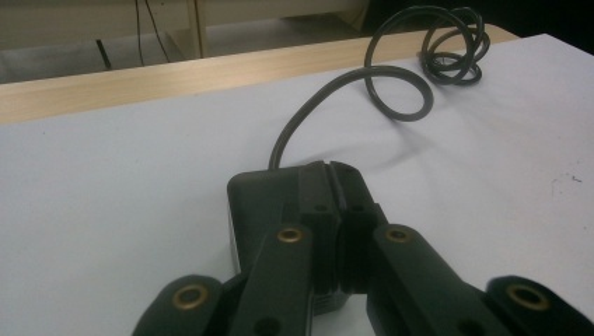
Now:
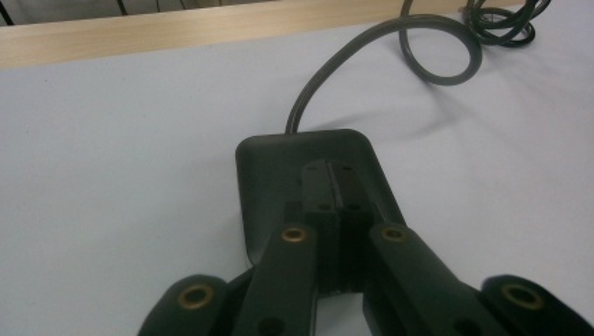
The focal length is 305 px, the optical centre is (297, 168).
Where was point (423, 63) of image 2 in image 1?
[388, 103]
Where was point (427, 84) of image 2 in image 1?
[393, 121]
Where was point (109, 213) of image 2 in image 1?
[107, 252]
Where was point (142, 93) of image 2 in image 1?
[134, 140]
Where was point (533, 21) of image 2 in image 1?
[478, 63]
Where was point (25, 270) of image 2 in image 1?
[25, 313]
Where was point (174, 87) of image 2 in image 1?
[164, 133]
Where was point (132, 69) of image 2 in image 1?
[124, 118]
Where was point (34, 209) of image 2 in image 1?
[33, 253]
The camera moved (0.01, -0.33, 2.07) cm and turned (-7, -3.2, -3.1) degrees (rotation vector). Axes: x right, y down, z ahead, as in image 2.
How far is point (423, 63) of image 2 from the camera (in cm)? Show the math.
Same point in image 1: (388, 103)
Lens distortion: small
Without the rotation = (388, 103) rotated by (7, 3.2, 3.1) degrees = (415, 67)
Parallax in x = 415 - 423 = -8 px, too small to triangulate
Depth by eye ≈ 27.7 cm
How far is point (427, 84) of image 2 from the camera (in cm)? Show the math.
Same point in image 1: (393, 121)
Lens distortion: small
Without the rotation = (393, 121) rotated by (7, 3.2, 3.1) degrees = (418, 87)
Parallax in x = 418 - 427 = -9 px, too small to triangulate
Depth by eye ≈ 26.0 cm
